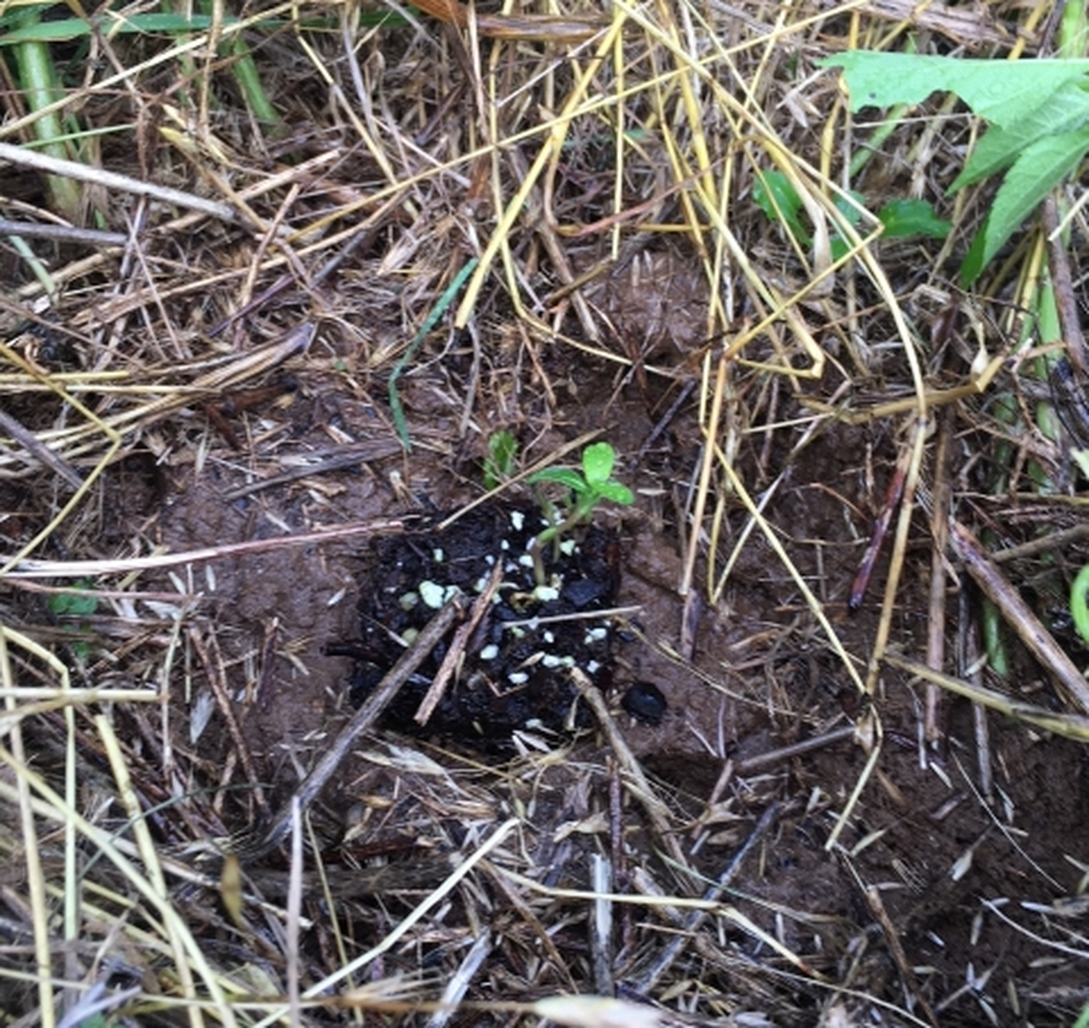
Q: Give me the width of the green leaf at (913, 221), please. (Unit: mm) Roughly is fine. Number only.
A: 9
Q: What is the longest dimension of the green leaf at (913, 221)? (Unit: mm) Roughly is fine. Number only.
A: 17
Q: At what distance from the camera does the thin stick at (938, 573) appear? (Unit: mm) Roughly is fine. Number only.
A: 352
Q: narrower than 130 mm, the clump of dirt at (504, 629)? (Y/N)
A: Y
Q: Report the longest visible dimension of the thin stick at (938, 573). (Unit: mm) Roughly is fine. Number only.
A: 76
